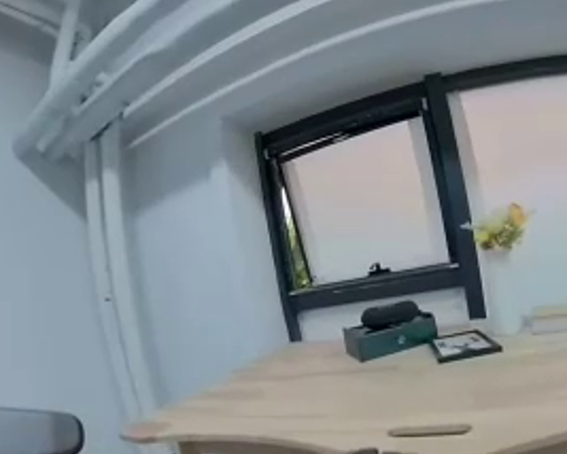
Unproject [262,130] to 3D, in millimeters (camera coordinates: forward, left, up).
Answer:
(1698, 116, 487)

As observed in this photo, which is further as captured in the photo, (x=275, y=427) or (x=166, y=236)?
(x=166, y=236)

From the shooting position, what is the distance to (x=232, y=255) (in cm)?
142.7

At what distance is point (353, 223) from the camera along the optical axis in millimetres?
1601

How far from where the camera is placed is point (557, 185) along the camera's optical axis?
3.385ft

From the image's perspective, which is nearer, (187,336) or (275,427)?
(275,427)

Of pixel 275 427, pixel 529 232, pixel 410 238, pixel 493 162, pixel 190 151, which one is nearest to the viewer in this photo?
pixel 275 427

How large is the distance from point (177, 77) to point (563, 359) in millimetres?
1747

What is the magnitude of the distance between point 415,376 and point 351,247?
3.564 feet

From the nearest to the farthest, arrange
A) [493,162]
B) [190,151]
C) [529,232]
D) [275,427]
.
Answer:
[275,427] → [529,232] → [493,162] → [190,151]

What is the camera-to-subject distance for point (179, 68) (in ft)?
4.537

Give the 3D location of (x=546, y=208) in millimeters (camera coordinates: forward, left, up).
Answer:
(1046, -1059, 129)

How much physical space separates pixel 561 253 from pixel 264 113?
145.1 cm

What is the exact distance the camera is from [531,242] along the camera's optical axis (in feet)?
3.483

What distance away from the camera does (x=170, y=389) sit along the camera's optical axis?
1653 mm

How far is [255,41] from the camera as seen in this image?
4.367 ft

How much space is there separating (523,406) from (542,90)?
1.420 metres

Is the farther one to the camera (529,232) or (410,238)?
(410,238)

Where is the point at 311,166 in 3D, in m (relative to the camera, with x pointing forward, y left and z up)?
(1.704, -0.135, 0.314)

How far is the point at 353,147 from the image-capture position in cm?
158.1

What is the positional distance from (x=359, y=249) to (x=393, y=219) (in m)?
0.231

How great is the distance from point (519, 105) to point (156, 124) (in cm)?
177.6

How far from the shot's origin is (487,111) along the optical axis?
1225mm
